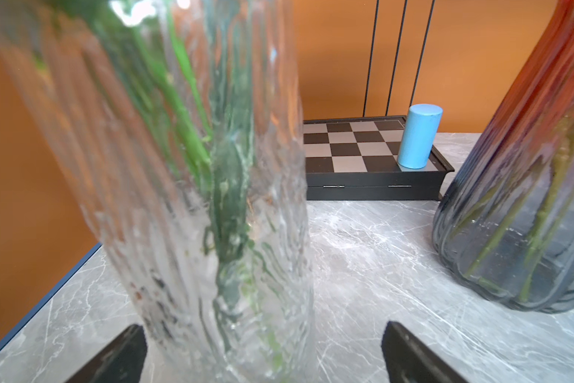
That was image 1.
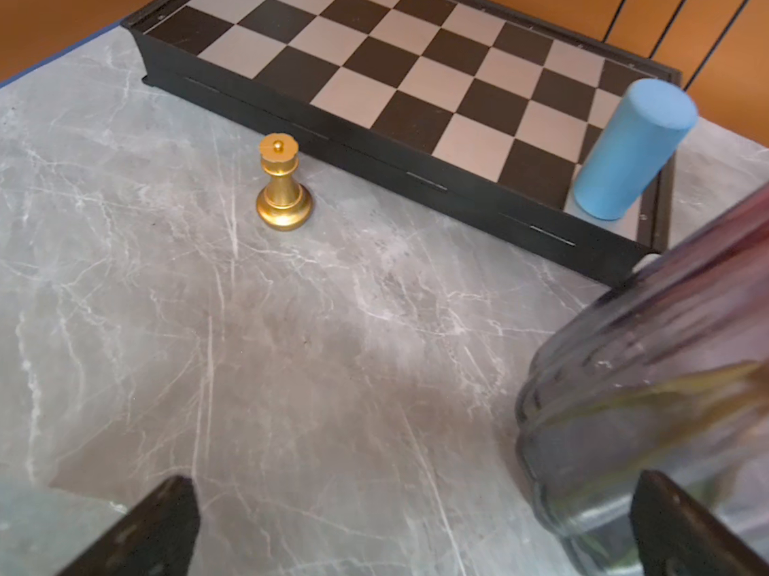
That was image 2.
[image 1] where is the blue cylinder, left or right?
Right.
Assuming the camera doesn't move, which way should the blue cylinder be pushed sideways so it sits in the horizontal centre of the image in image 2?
Left.
